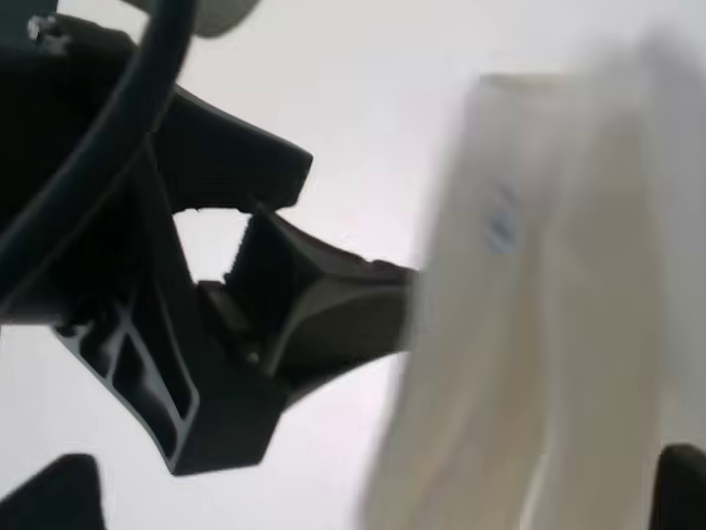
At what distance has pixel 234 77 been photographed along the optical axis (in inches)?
15.78

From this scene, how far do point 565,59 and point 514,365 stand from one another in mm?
100

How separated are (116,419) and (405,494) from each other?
0.24m

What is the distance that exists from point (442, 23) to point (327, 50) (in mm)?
69

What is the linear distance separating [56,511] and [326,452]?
20.9cm

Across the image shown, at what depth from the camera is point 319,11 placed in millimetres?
351

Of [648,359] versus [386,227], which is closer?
[648,359]

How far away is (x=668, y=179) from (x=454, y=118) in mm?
86

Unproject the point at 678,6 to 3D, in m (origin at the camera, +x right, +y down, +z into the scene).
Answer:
(0.093, -0.074, 0.220)

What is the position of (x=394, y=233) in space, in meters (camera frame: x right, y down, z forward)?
(0.016, -0.012, 0.294)

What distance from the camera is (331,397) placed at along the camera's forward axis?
31.0 cm

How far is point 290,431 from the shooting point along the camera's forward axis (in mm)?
327

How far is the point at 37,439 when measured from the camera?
537 mm

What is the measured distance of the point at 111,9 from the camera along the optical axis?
0.54 metres

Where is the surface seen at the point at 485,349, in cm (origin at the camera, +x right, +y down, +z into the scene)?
(4.4, 2.8, 25.5)

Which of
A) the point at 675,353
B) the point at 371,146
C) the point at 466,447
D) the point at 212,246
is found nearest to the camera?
the point at 675,353

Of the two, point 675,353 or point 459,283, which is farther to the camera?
point 459,283

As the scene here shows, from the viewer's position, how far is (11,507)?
0.10 m

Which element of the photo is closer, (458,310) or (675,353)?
(675,353)

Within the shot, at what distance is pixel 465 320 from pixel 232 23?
0.756ft

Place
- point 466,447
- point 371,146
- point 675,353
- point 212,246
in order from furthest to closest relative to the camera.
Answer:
point 212,246 → point 371,146 → point 466,447 → point 675,353

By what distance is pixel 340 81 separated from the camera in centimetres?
33.1

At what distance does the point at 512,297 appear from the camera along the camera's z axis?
252 mm
